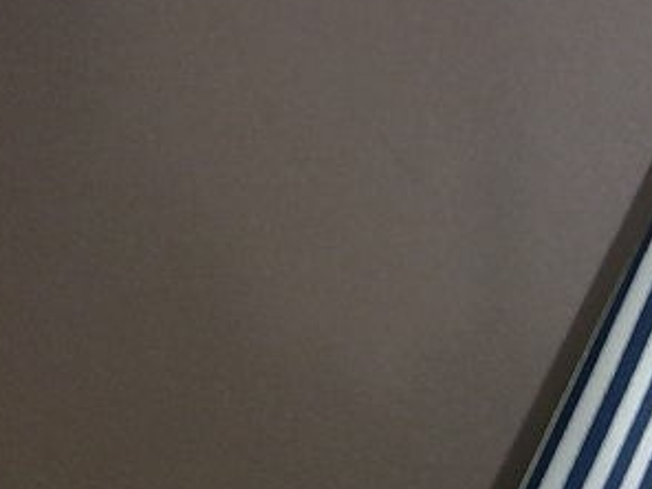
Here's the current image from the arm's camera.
**What distance separates point [346, 7] from the camera, in m?**
0.178

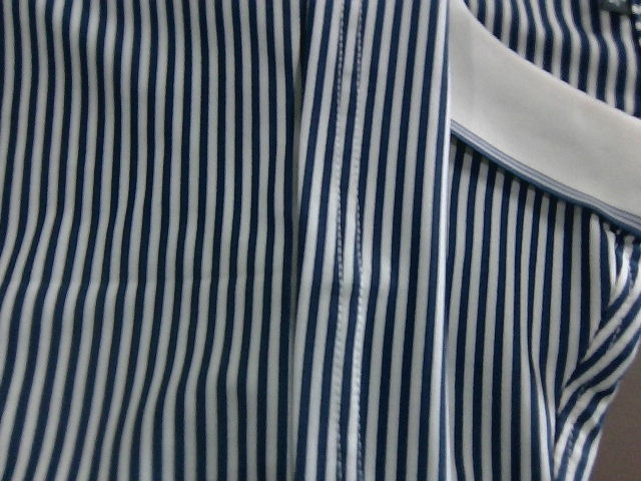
**What distance separates point [243, 391] from the camera, in m?**
0.145

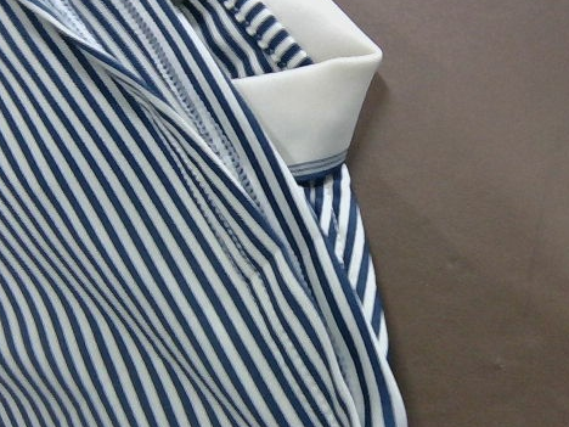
**What distance separates point [343, 363] from the camera, in m?**
0.184

